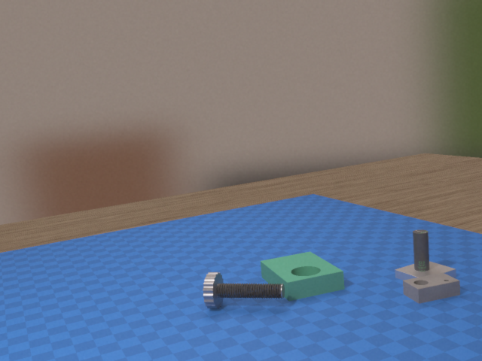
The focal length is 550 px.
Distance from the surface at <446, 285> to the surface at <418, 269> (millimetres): 72 mm
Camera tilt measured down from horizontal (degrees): 9 degrees
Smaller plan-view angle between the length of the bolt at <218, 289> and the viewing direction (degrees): 73 degrees
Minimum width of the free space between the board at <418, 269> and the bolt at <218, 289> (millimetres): 177 mm
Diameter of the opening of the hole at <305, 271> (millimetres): 42 mm
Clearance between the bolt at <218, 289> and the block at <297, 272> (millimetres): 15 mm
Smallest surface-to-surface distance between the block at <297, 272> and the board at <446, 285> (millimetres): 80 mm
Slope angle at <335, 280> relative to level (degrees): 90 degrees
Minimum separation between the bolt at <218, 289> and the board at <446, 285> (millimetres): 156 mm
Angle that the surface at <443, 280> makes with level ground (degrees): 3 degrees
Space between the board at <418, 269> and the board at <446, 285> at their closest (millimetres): 6 mm
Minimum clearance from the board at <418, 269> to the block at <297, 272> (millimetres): 83 mm
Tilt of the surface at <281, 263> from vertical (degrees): 90 degrees
